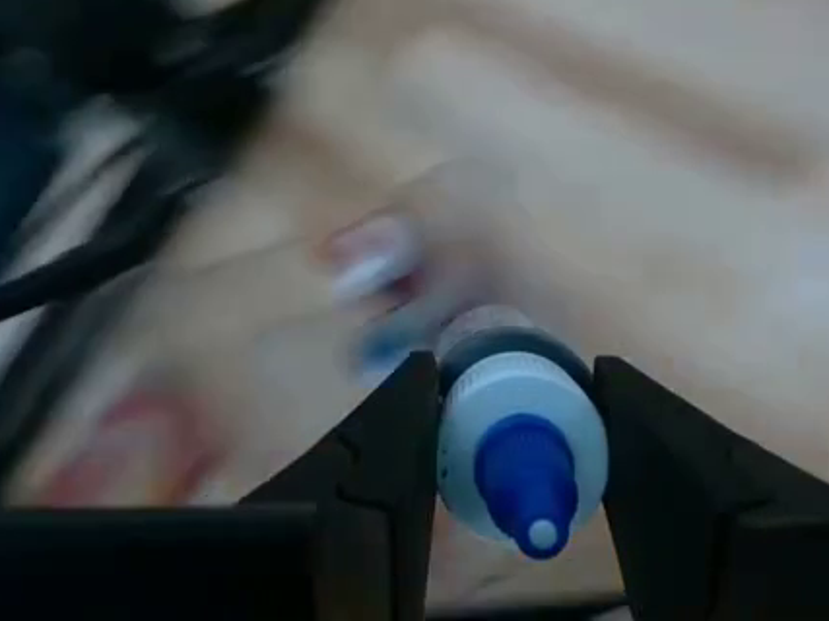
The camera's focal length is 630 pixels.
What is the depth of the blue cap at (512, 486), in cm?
7.8
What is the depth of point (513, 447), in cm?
8.0
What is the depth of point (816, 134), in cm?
30.5
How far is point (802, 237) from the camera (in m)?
0.30
